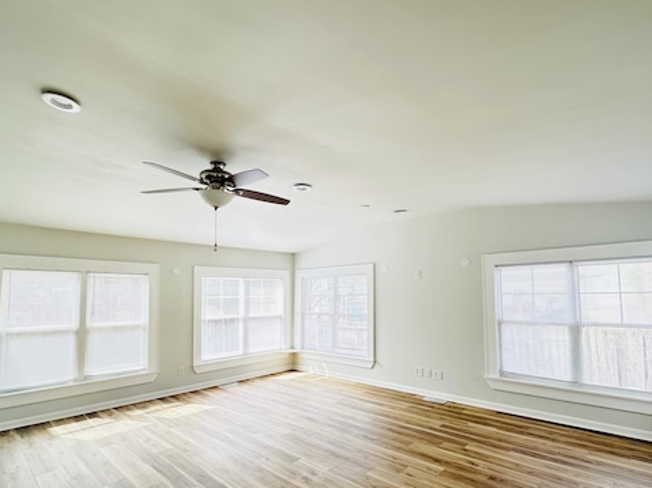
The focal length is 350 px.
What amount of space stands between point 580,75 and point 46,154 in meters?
3.55

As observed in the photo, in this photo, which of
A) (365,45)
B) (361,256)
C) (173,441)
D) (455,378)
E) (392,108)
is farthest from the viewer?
(361,256)

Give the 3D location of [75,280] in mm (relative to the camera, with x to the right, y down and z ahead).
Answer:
(-3341, 524, 4908)

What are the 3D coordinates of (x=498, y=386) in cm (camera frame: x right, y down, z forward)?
(225, 186, 433)

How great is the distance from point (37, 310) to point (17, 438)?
1481 millimetres

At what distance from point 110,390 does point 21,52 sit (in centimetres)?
464

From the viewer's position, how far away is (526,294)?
4.32m

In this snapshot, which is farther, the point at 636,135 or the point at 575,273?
the point at 575,273

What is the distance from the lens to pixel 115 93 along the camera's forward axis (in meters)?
2.09

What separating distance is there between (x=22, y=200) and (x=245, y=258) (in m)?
3.38

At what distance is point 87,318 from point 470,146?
5176 mm

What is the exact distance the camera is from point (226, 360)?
20.2 feet

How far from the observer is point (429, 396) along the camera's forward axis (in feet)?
16.2

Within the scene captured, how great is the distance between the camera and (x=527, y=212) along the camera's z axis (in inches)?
172

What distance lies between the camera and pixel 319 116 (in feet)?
7.61

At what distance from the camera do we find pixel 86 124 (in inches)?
96.1

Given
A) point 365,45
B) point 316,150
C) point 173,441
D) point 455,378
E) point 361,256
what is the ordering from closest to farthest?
point 365,45
point 316,150
point 173,441
point 455,378
point 361,256

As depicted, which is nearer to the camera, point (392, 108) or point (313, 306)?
point (392, 108)

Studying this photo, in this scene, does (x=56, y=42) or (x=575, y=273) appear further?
(x=575, y=273)

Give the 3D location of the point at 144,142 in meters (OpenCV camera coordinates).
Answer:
(-1.29, -0.71, 2.69)

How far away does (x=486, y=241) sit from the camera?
15.3ft

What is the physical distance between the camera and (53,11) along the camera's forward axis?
4.99 feet

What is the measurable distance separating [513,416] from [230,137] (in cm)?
442
